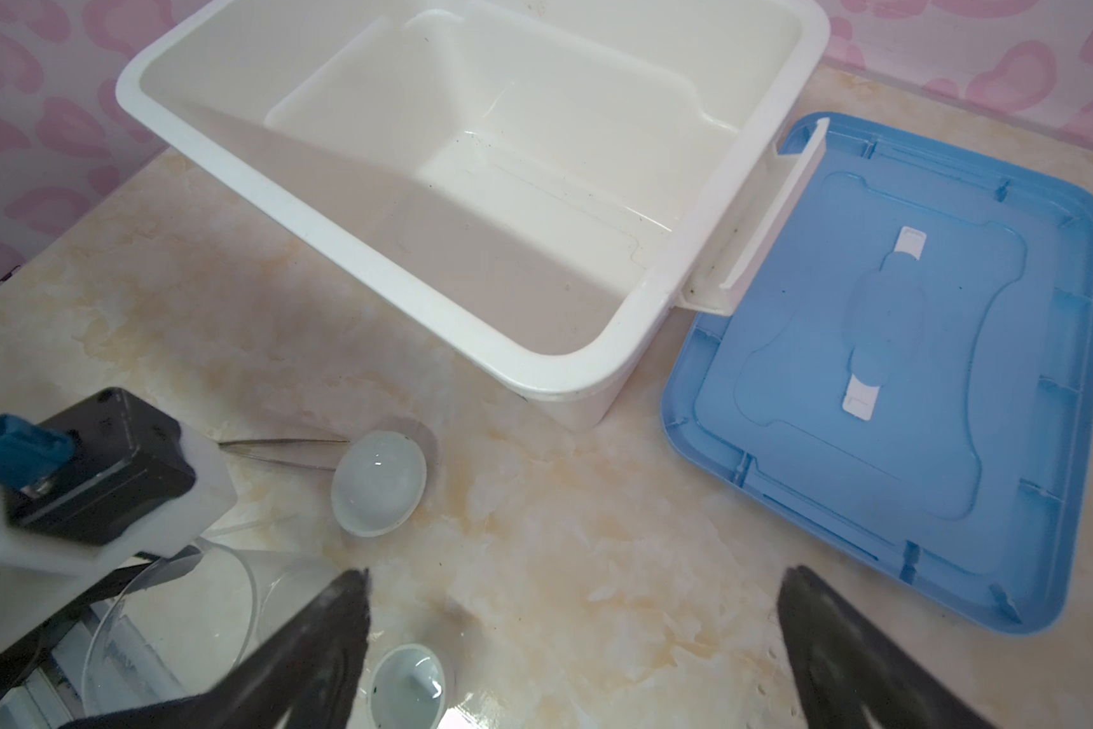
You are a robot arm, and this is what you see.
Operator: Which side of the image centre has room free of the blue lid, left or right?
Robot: left
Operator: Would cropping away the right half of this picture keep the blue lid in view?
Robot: no
